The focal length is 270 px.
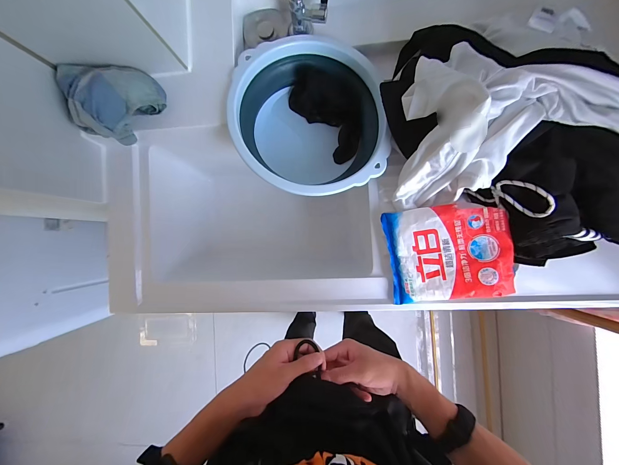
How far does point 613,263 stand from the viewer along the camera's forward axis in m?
0.487

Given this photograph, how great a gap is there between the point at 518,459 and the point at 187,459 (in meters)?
0.396

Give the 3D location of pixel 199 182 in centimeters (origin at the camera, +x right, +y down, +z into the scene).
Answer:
(-27.1, -12.2, 66.7)

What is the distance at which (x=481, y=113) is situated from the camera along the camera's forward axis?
0.348 meters

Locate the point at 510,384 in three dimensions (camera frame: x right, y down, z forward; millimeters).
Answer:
(884, 667, 1200)

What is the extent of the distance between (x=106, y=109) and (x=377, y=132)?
0.465m

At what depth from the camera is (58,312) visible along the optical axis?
744 millimetres

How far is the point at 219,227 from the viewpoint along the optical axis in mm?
731

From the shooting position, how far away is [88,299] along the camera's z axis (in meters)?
0.815

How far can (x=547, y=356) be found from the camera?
100.4 centimetres

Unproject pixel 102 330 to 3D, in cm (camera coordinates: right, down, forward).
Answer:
(-139.1, 65.5, 181.1)

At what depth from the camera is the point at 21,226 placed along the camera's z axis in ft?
2.208

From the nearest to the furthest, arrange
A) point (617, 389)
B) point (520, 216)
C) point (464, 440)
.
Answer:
1. point (464, 440)
2. point (520, 216)
3. point (617, 389)

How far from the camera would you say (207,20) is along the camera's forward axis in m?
0.546

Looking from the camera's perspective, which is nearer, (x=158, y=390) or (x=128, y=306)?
(x=128, y=306)

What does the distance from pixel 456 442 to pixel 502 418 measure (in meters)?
1.233

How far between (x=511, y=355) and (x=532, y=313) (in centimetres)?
24.7

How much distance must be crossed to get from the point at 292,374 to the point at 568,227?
0.438 m

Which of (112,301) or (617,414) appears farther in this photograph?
(617,414)

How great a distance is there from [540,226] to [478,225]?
0.077 m

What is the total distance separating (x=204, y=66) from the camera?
584 millimetres

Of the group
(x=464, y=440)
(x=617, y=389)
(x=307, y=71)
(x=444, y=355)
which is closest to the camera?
(x=464, y=440)

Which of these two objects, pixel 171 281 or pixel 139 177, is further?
pixel 171 281
